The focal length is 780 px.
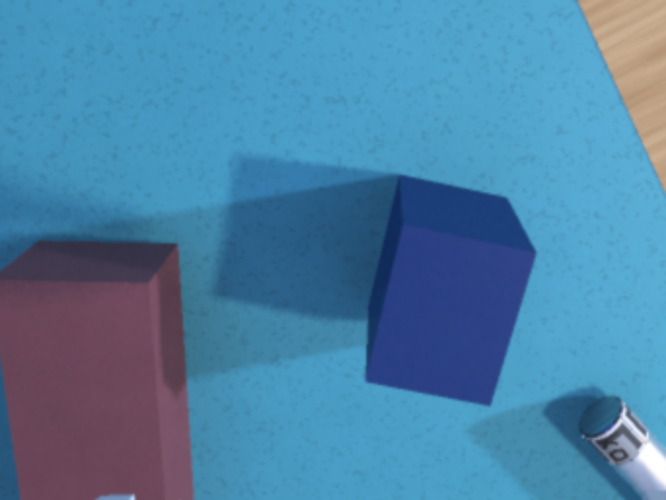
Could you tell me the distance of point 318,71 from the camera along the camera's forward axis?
189mm

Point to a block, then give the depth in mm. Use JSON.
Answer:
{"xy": [446, 290], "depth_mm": 163}

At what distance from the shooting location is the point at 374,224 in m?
0.201

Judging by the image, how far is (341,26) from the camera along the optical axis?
0.185 metres

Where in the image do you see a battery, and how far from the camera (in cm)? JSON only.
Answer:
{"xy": [639, 454], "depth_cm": 20.4}

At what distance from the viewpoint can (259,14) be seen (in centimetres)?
18.5

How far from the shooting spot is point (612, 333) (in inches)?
8.19

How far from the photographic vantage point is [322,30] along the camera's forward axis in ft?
0.608
